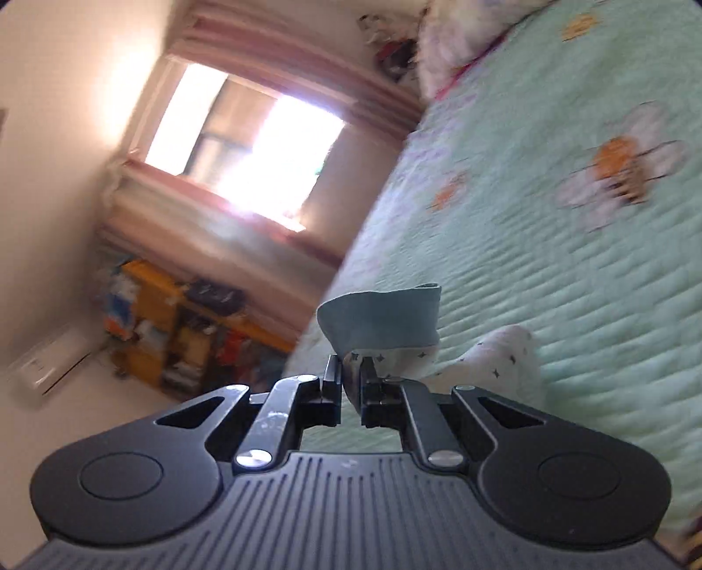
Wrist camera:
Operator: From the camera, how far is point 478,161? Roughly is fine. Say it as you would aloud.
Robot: nineteen inches
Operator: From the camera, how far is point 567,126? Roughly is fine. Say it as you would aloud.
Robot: eleven inches
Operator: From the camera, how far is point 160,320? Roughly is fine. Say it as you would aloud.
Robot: eighty-eight inches
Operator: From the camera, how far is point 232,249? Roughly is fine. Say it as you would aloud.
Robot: ninety-five inches
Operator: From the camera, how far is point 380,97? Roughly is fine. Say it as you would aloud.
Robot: eighty inches
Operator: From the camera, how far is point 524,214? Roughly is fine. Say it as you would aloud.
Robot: twelve inches
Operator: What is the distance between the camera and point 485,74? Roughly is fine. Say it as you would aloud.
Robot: twenty-six inches
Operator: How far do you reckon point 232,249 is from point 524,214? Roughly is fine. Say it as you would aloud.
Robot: ninety-four inches
